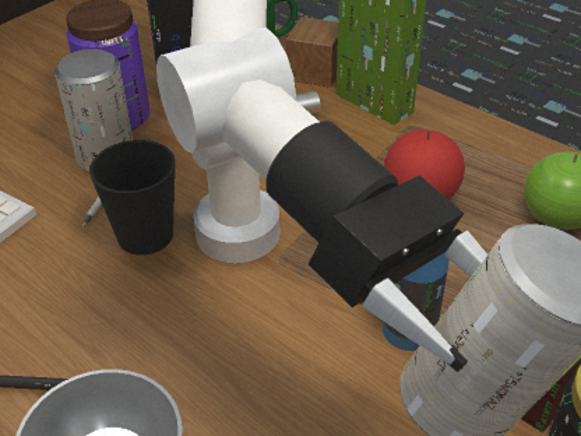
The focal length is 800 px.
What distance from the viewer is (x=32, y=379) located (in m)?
0.653

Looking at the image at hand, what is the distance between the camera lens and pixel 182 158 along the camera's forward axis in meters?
0.891

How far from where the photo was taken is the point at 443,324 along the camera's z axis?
42.7cm

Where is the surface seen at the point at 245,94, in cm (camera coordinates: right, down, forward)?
(-2.8, -7.5, 48.1)

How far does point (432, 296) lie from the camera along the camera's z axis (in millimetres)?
642

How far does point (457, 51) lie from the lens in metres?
2.871

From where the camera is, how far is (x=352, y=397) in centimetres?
65.0

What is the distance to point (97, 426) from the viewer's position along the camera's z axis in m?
0.623

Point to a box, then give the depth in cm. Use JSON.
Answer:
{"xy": [380, 32], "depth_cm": 87.4}

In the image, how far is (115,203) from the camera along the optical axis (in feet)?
2.366

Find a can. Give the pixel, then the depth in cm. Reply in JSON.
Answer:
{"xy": [510, 336], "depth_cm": 38.5}

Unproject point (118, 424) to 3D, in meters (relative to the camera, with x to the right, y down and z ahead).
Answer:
(-0.137, 0.163, 0.625)

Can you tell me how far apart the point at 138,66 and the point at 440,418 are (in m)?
0.594
